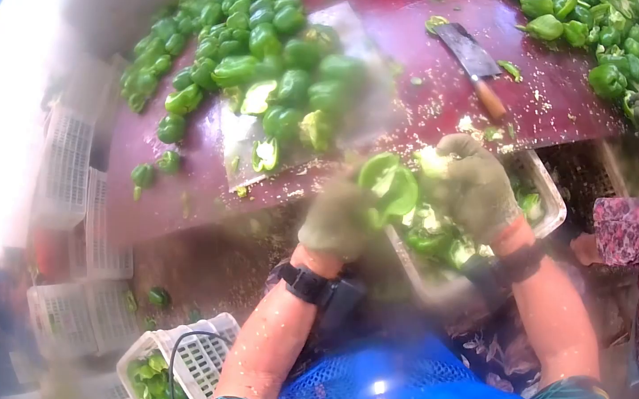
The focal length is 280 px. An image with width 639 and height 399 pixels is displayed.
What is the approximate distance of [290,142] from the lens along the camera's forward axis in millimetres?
553

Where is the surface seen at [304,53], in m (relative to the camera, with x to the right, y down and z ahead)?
(-0.041, -0.308, 0.524)

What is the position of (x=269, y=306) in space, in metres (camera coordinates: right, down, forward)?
(-0.062, 0.124, 0.304)

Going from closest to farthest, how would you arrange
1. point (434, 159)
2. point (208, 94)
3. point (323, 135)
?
point (434, 159), point (323, 135), point (208, 94)

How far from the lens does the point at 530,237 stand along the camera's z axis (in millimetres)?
233

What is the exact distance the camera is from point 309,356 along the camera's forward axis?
0.34 metres

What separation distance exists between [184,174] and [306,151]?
1.122 ft

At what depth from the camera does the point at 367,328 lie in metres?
0.41

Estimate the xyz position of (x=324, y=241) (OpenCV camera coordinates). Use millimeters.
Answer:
(5, 46, 300)

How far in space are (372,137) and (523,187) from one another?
356 mm

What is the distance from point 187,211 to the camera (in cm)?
63.1

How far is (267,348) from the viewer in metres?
0.28

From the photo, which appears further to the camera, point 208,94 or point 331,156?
point 208,94

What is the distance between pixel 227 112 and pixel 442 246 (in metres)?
0.58

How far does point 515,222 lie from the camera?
236 mm

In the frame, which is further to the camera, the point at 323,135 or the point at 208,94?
the point at 208,94

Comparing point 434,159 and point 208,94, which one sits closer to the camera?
point 434,159

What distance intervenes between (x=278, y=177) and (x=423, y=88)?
0.35 m

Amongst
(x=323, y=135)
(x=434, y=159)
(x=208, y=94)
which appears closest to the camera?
(x=434, y=159)

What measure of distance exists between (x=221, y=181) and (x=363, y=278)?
384mm

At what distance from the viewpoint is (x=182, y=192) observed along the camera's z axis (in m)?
0.65

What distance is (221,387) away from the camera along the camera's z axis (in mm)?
245

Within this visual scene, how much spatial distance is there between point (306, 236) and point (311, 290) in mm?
61
